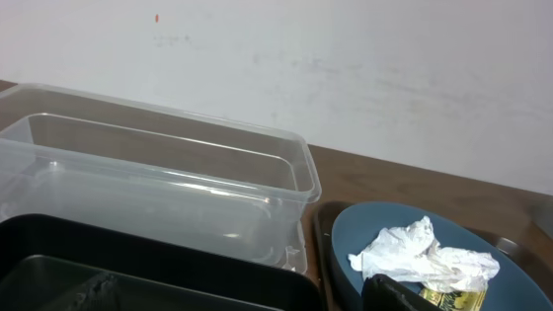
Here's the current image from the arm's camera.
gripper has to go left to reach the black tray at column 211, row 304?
yes
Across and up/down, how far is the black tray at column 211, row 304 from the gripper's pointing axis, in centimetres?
3 centimetres left, 15 centimetres down
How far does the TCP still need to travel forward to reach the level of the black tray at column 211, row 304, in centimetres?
13 centimetres
